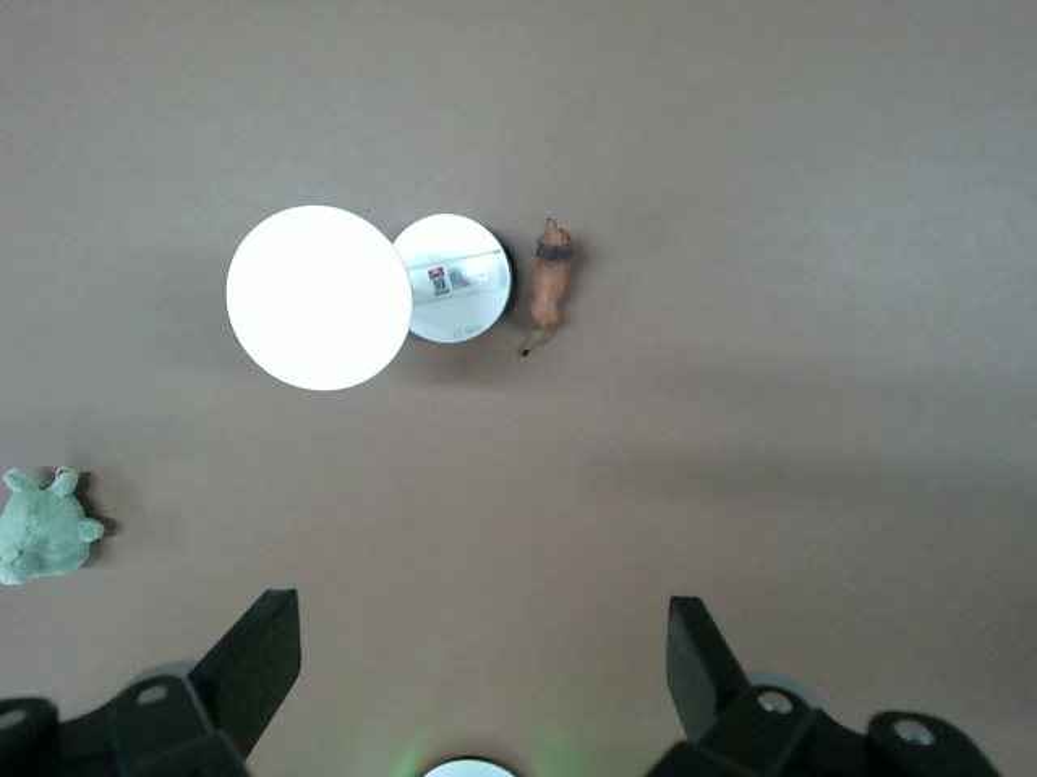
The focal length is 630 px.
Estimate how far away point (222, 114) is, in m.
0.595
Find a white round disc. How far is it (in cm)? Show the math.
Position in the image: (318, 287)
Opposite edges: (227, 297), (410, 297)
Size in the image = 410 - 227 = 183 px
True size ~ 11.5 cm
Depth = focal length * true size / size in the image = 630 * 11.5 / 183 = 39.6 cm
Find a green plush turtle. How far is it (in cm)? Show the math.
Position in the image: (49, 533)
Opposite edges: (51, 483), (51, 573)
Size in the image = 573 - 483 = 90 px
True size ~ 9.6 cm
Depth = focal length * true size / size in the image = 630 * 9.6 / 90 = 67.2 cm
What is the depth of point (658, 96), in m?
0.575
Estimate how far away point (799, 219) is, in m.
0.589
